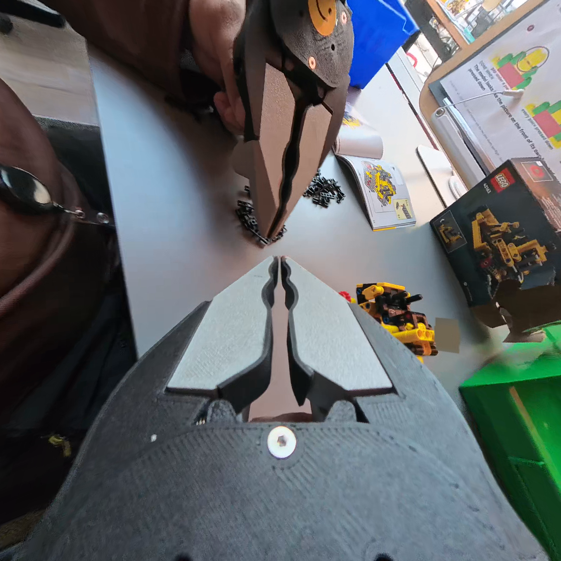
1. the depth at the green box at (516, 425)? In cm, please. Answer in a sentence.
Along the camera's viewing axis, the green box at (516, 425) is 20.2 cm out.
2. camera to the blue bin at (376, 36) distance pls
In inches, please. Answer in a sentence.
The blue bin at (376, 36) has a depth from the camera of 13.8 in.
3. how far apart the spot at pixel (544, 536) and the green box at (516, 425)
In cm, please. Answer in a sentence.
The 3D distance between the spot at pixel (544, 536) and the green box at (516, 425) comes to 9.1 cm.
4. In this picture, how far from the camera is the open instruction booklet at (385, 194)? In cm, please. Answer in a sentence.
The estimated depth of the open instruction booklet at (385, 194) from the camera is 31.7 cm.
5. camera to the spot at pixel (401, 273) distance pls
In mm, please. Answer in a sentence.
From the lens, the spot at pixel (401, 273) is about 286 mm away.
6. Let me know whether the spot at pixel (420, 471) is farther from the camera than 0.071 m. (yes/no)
no
